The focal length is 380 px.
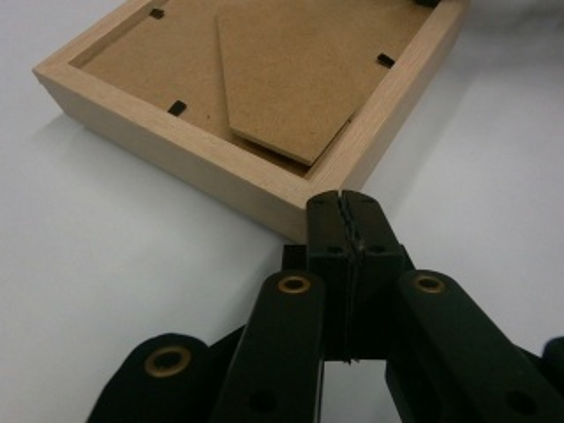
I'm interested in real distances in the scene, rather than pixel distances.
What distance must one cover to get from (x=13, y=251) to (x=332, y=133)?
12.0 centimetres

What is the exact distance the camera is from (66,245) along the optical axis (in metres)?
0.14

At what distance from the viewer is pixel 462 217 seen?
132mm

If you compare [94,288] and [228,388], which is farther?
[94,288]

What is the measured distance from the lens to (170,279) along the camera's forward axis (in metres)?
0.13

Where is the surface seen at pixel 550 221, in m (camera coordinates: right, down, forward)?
(0.094, 0.003, 0.128)

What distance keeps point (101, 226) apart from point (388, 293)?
0.11 meters

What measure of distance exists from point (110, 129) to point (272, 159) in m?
0.07

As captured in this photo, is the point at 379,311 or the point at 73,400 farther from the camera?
the point at 73,400

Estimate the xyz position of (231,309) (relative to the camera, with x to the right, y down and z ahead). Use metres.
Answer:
(-0.016, 0.031, 0.123)

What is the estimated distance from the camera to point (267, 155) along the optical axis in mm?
117

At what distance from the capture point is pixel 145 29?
157 mm

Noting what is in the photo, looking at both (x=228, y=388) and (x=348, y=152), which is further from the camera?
(x=348, y=152)

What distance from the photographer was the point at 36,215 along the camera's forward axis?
0.486ft

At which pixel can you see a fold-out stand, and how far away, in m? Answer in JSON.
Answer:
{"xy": [300, 71], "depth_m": 0.133}

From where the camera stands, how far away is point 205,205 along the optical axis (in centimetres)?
14.4

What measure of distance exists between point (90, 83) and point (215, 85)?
40 millimetres

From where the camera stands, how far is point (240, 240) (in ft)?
0.44
